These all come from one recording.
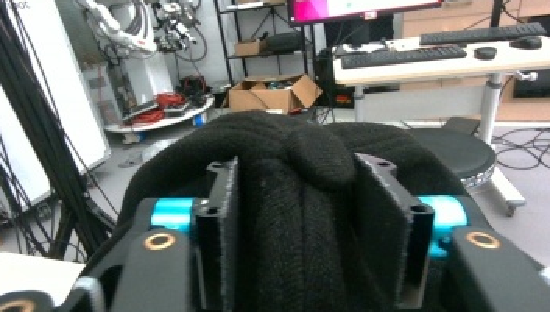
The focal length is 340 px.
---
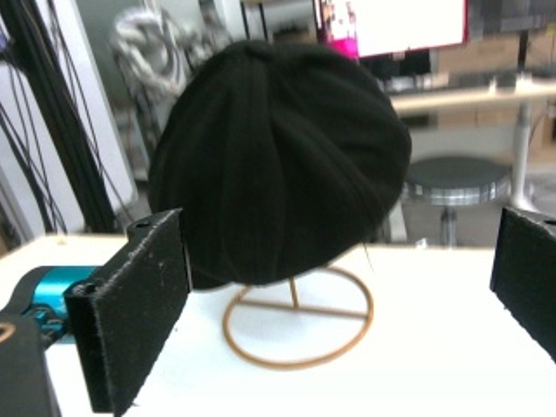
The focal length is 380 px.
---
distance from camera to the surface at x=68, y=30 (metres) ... 2.1
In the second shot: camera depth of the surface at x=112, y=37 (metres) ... 2.5
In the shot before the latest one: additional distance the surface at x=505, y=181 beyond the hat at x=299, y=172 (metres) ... 1.4
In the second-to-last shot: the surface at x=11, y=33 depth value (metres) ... 1.0
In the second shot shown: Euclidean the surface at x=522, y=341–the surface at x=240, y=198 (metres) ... 0.3
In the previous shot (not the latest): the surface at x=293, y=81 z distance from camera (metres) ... 2.5
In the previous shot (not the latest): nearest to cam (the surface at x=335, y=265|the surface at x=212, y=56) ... surface at x=335, y=265
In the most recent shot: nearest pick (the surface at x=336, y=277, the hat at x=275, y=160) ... hat at x=275, y=160
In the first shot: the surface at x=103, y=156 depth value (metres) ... 2.2
